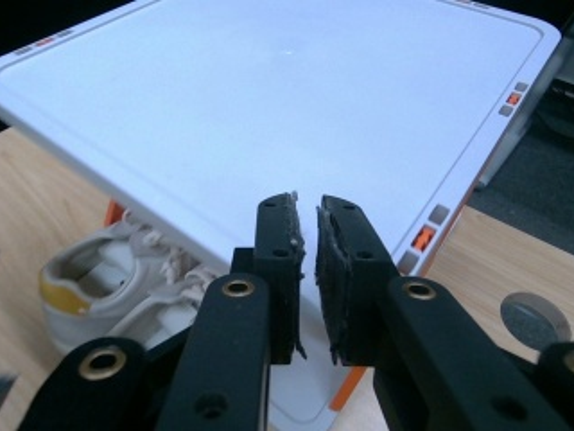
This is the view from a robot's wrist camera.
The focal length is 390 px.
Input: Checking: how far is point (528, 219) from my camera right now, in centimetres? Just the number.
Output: 120.8
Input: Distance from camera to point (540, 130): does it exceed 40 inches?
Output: Yes.
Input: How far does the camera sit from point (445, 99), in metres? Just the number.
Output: 0.196
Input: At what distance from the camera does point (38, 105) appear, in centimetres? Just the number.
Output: 18.6
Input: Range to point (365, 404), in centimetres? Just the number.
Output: 26.0
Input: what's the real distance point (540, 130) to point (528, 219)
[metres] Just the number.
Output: 0.495
